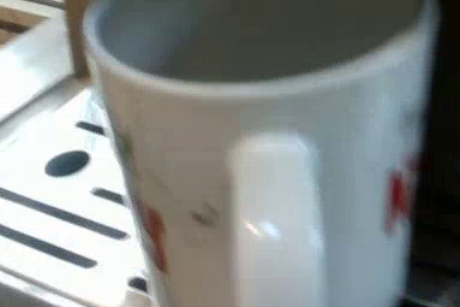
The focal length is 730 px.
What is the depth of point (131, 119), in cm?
16.7
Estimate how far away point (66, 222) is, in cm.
26.8
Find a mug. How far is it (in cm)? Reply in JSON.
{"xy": [276, 238], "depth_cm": 14.1}
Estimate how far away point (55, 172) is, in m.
0.291
